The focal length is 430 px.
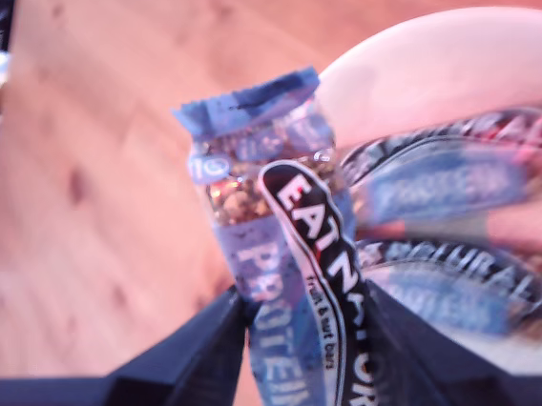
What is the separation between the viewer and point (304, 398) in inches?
4.38

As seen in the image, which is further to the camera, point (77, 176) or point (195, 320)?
point (77, 176)

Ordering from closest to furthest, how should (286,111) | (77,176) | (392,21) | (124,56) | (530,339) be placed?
(286,111)
(530,339)
(392,21)
(124,56)
(77,176)

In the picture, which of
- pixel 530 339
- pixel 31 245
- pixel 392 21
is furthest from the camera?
pixel 31 245

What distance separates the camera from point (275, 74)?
10.09 inches

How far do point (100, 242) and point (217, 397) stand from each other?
0.33 meters

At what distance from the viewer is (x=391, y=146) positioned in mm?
186

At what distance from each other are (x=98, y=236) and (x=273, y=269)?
337 millimetres

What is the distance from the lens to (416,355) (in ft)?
0.28

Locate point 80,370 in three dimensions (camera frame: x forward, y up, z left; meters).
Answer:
(0.460, -0.174, 0.197)

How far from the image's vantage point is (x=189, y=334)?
0.10 meters

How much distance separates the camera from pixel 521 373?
187 mm

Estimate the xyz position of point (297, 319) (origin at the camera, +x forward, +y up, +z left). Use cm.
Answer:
(10.3, -2.8, -0.6)

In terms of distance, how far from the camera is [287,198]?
9.8cm

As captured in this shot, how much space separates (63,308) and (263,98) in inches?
17.42

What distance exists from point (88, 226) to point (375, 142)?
31.0 cm

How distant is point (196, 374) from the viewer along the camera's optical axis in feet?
0.28

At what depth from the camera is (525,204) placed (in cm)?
17.0

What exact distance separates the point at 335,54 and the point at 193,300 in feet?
0.68

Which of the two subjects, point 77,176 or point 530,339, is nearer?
point 530,339

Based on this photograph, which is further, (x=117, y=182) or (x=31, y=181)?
(x=31, y=181)

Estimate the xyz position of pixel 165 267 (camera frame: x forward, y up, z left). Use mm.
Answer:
(349, -51, 84)

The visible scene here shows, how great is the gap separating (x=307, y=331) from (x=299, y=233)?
25 mm
